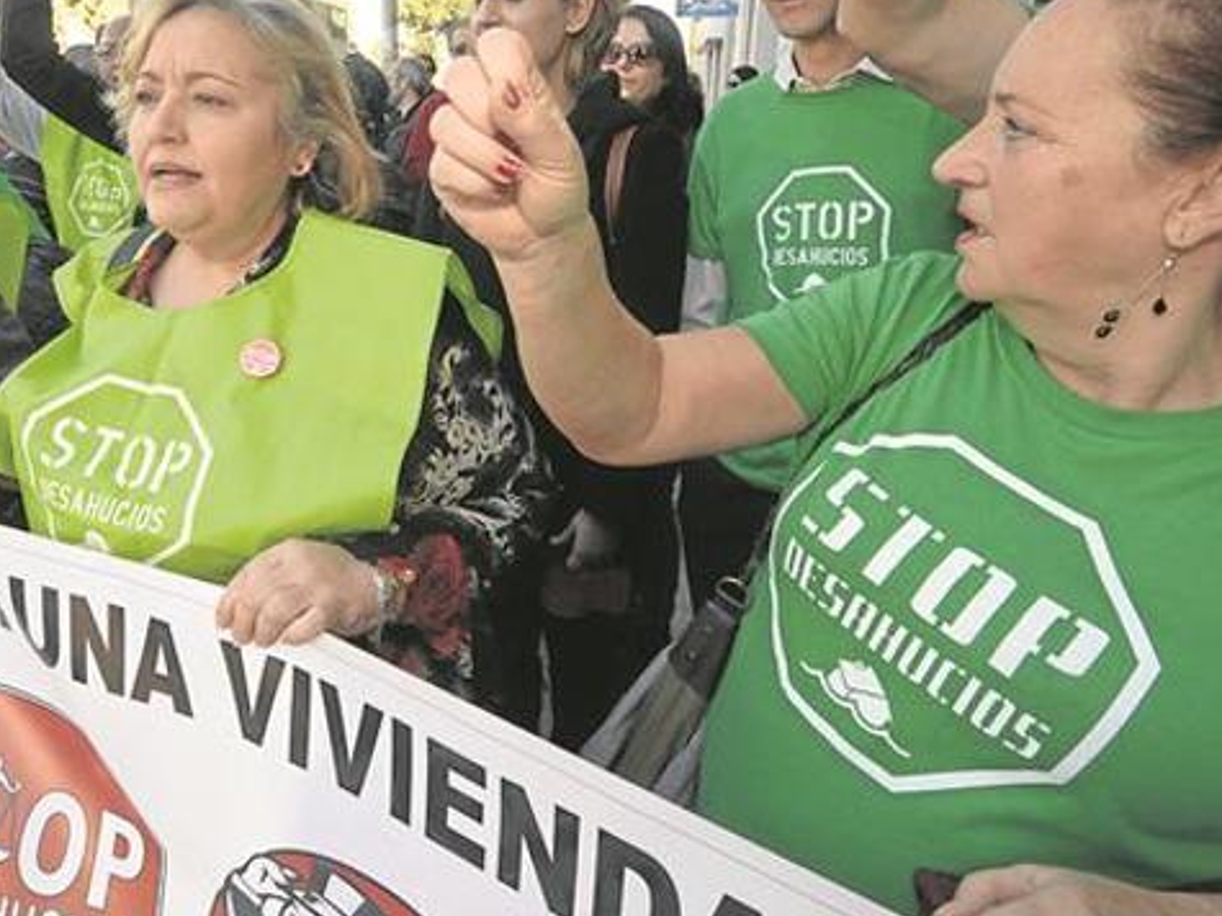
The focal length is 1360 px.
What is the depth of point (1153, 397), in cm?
84.2
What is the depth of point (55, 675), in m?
0.995
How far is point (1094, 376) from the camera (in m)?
0.859
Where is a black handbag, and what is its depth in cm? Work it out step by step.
Position in the image: (706, 644)
Endpoints: (623, 773), (963, 304)
Apparent size = √((963 - 623)² + (773 - 304)²) = 579 px
Actual size ≈ 45.2 cm
Depth = focal length · actual size / apparent size = 1360 · 45.2 / 579 = 106.2 cm
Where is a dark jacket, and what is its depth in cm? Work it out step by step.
Position in the image: (641, 297)
Endpoints: (605, 75), (641, 600)
Apparent size = √((641 - 605)² + (600 - 75)²) = 526 px
Actual size ≈ 63.7 cm
Depth = focal length · actual size / apparent size = 1360 · 63.7 / 526 = 164.7 cm
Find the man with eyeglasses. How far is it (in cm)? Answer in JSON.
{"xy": [801, 160], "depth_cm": 153.5}
